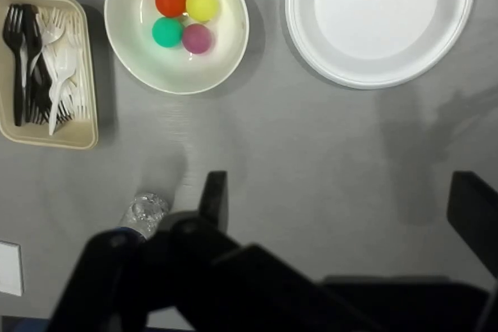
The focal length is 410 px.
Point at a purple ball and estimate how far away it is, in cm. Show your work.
Location: (197, 38)
Endpoints: (185, 27), (208, 50)
Size in pixels = √((208 - 185)² + (50 - 27)²) = 33 px
True size ≈ 4.1 cm
Distance = focal length · true size / size in pixels = 410 · 4.1 / 33 = 50.9 cm
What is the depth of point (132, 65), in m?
0.526
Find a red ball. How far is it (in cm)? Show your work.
Location: (171, 1)
Endpoints: (155, 1), (185, 1)
Size in pixels = 185 - 155 = 30 px
True size ≈ 3.8 cm
Distance = focal length · true size / size in pixels = 410 · 3.8 / 30 = 51.9 cm
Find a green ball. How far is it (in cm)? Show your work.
Location: (167, 32)
Endpoints: (152, 29), (182, 35)
Size in pixels = √((182 - 152)² + (35 - 29)²) = 31 px
True size ≈ 3.8 cm
Distance = focal length · true size / size in pixels = 410 · 3.8 / 31 = 50.3 cm
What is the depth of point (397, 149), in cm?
61.5
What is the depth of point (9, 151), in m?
0.686
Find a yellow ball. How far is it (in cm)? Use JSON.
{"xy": [202, 5], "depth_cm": 51.2}
